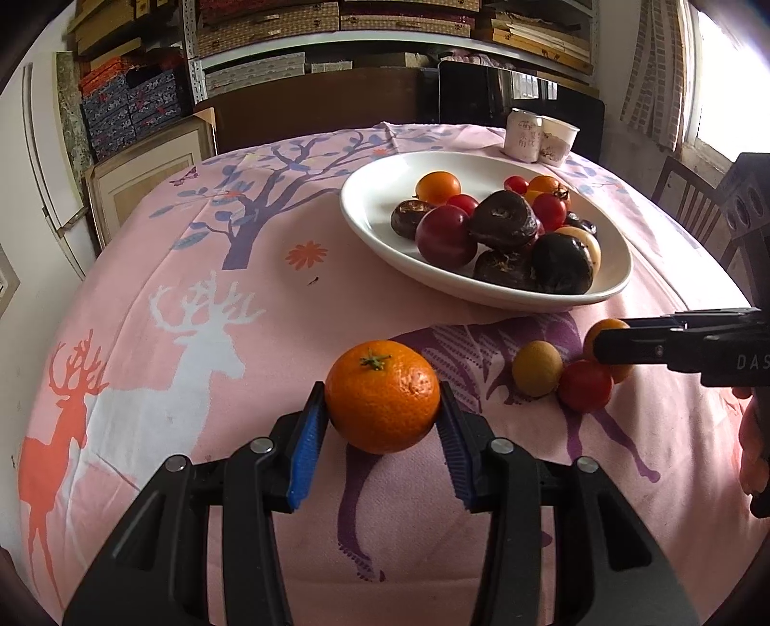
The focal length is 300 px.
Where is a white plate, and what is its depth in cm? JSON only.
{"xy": [380, 227], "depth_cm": 22.7}
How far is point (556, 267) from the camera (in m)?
0.149
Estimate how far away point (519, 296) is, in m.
0.137
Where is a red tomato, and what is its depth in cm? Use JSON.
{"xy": [585, 386], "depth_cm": 12.5}
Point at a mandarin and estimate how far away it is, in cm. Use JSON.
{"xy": [383, 396], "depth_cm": 9.7}
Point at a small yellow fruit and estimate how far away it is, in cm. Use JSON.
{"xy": [537, 369], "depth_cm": 13.3}
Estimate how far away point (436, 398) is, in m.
0.106
